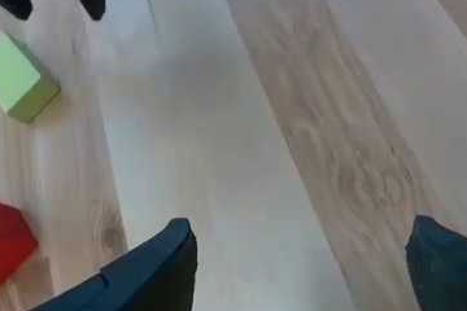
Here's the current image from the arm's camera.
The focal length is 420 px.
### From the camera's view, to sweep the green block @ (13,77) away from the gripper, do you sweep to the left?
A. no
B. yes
B

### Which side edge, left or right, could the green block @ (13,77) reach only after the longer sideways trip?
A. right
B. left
A

